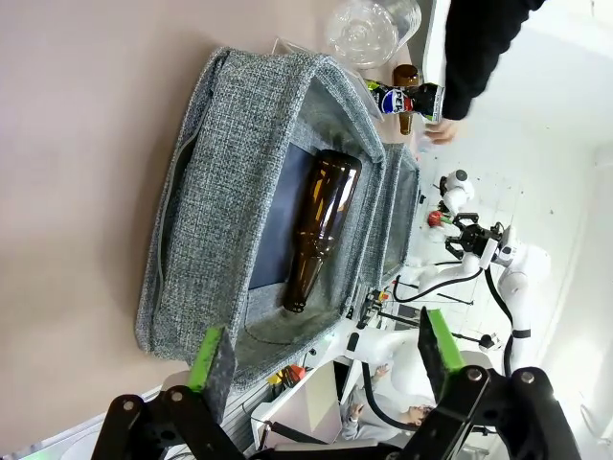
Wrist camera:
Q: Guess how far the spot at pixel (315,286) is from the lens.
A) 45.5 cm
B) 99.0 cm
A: A) 45.5 cm
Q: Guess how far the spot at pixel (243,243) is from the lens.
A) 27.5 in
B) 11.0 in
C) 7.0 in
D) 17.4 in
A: C) 7.0 in
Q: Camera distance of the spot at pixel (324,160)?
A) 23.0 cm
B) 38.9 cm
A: B) 38.9 cm
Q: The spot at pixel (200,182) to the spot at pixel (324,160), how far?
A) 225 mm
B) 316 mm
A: A) 225 mm
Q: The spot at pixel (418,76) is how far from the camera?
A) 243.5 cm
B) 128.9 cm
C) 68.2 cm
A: C) 68.2 cm
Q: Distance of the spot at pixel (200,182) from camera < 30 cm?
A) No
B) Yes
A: B) Yes
